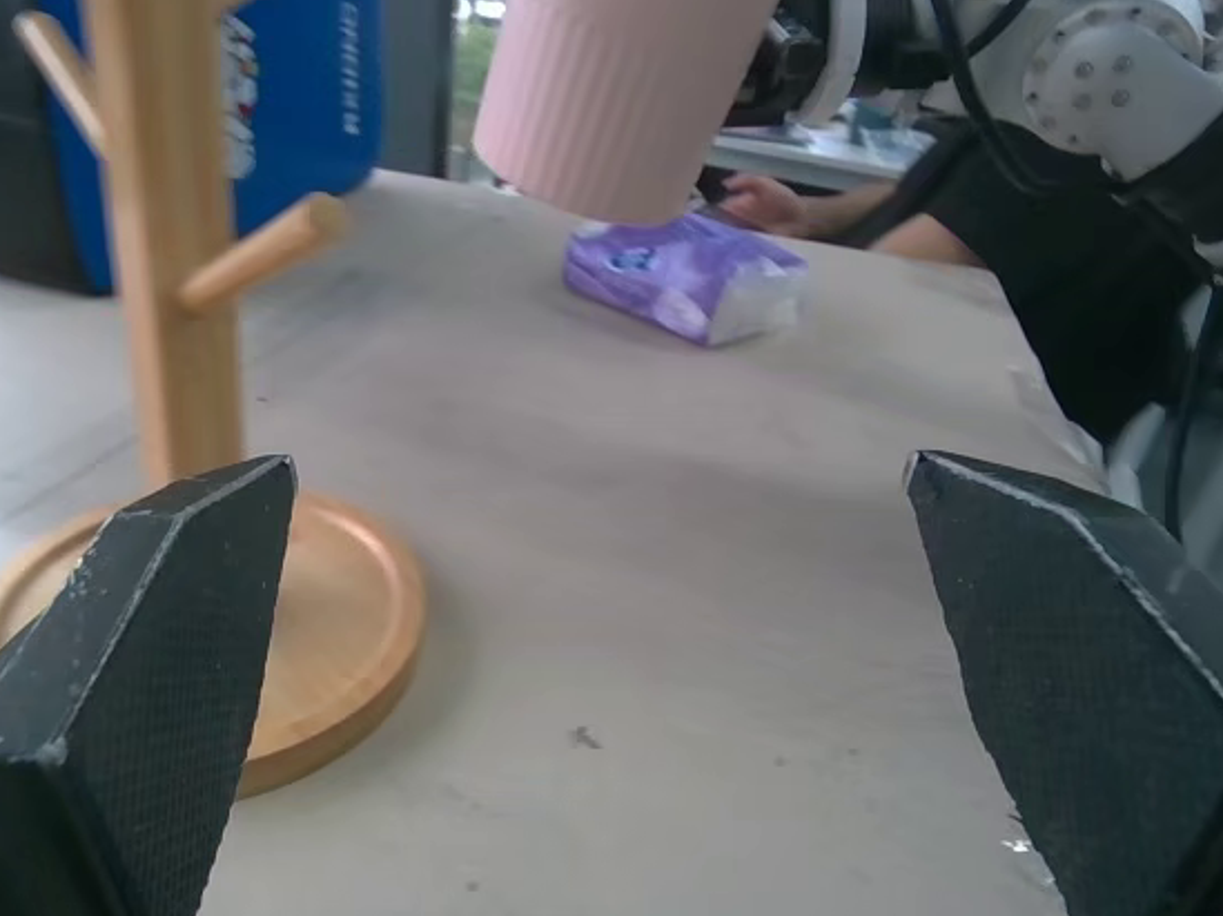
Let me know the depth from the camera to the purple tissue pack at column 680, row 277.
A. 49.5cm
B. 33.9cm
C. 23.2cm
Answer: A. 49.5cm
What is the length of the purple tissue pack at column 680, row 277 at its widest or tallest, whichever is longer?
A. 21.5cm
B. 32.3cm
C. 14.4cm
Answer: C. 14.4cm
